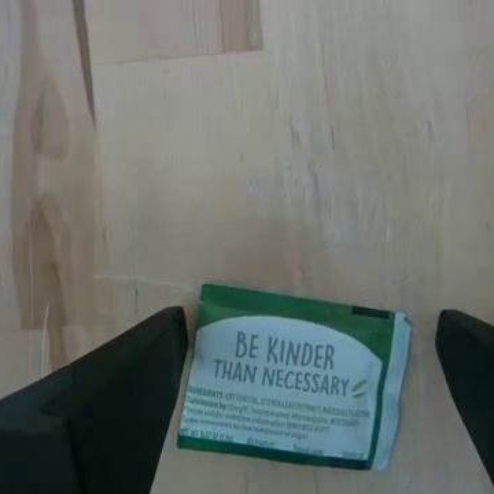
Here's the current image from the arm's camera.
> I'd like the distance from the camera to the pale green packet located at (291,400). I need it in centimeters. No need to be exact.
About 11 cm.
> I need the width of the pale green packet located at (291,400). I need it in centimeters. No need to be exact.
About 5 cm.
